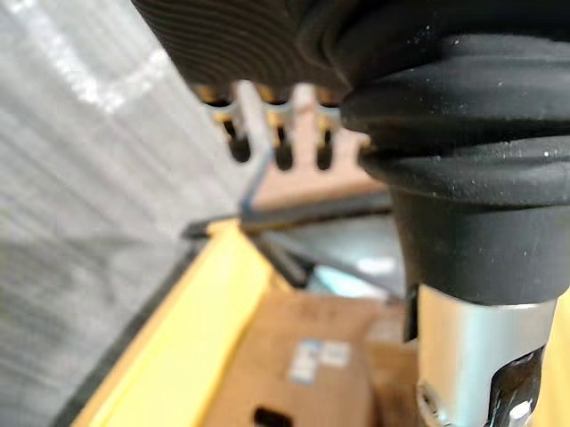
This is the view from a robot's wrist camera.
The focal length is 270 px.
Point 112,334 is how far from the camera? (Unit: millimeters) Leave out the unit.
545

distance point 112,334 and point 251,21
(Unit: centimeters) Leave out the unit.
65.9

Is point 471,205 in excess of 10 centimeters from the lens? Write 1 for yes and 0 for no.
0

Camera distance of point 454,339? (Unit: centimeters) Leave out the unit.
6.8

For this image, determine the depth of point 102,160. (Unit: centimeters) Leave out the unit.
56.8

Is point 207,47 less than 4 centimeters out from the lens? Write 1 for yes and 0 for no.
0

